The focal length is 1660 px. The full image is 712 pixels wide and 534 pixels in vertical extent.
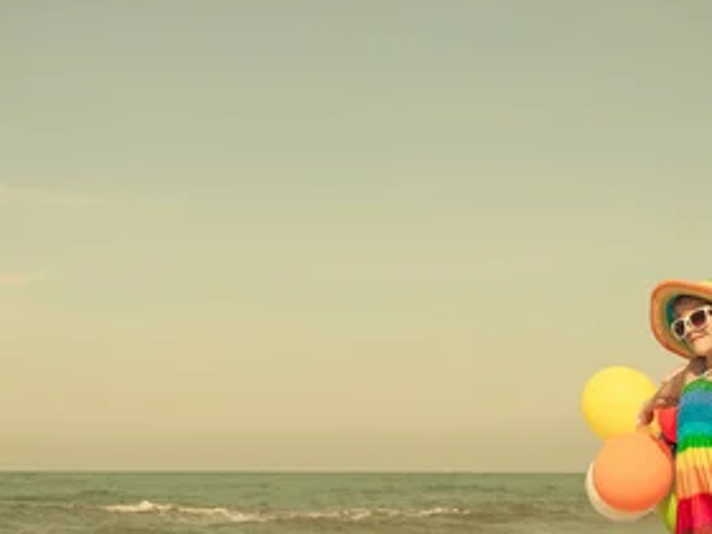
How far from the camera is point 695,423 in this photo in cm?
579

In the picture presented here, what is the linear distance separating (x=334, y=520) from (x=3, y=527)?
7696 mm

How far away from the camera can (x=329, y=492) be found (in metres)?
57.1

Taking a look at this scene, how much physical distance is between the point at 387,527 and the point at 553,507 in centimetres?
576

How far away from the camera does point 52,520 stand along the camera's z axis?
88.8 ft

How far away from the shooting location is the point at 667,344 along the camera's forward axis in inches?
236

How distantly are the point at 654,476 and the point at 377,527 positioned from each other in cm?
2371

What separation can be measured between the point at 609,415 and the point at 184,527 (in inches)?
806

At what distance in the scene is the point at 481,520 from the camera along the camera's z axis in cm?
3018

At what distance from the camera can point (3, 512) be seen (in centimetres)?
2760

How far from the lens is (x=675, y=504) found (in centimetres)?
590

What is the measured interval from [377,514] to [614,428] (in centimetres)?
2646

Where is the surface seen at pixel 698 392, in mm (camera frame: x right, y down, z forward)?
(1198, 442, 5802)

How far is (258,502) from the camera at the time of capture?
47969 millimetres

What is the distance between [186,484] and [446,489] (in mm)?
14580

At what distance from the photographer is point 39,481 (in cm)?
6544

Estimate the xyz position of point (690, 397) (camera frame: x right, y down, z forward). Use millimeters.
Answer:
(1178, 462, 5833)

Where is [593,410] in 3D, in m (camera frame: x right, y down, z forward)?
(0.89, 0.54, 6.20)
